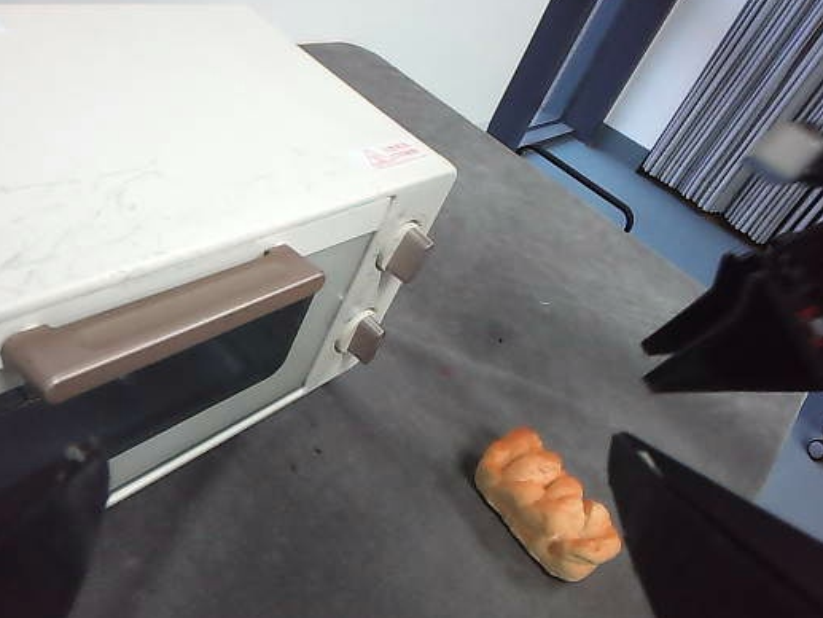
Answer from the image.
what's the in-plane offset to the lumpy orange-tan bread bun located at [565, 529] from the tool tip's line
A. right 13 centimeters, up 24 centimeters B. right 13 centimeters, down 24 centimeters C. left 13 centimeters, down 24 centimeters D. left 13 centimeters, up 24 centimeters

B

Sideways move to line up with the handle located at [64, 362], please.
A. right 10 centimeters B. left 10 centimeters

B

Quick check: fingertips to the handle located at [64, 362], along the approach axis, how far?
A. 3 centimeters B. 7 centimeters C. 11 centimeters D. 5 centimeters

C

